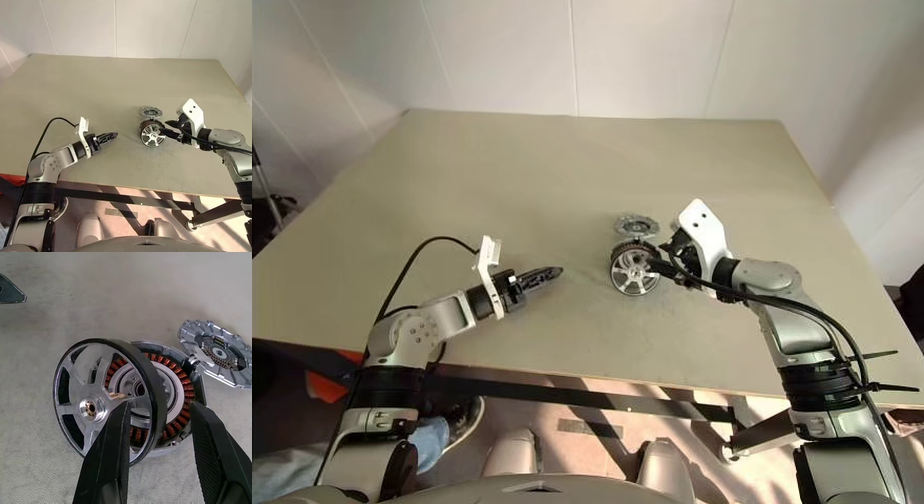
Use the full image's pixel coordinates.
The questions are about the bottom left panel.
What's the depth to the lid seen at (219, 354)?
roughly 19.8 cm
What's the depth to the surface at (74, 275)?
roughly 26.6 cm
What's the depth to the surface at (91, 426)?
roughly 11.3 cm
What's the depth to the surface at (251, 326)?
roughly 24.4 cm
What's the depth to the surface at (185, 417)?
roughly 15.4 cm
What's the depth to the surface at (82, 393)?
roughly 11.5 cm
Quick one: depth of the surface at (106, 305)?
roughly 24.0 cm
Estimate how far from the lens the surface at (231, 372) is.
roughly 17.6 cm
